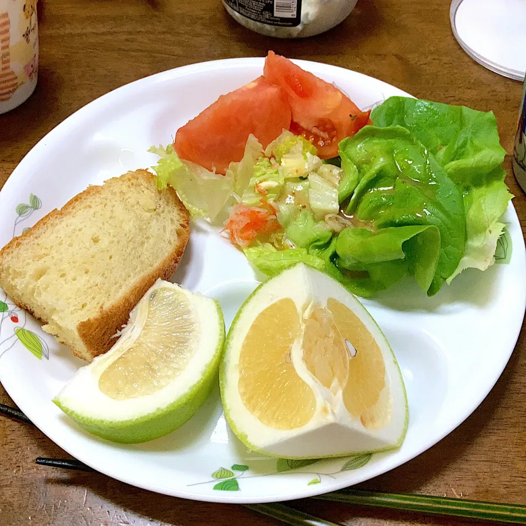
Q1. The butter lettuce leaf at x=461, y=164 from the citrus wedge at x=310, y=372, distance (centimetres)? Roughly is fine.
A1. I'd say 14 centimetres.

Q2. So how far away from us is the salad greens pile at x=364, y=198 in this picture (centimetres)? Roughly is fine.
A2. The salad greens pile at x=364, y=198 sits about 41 centimetres away.

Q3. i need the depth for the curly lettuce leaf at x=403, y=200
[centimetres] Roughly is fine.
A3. Depth: 39 centimetres.

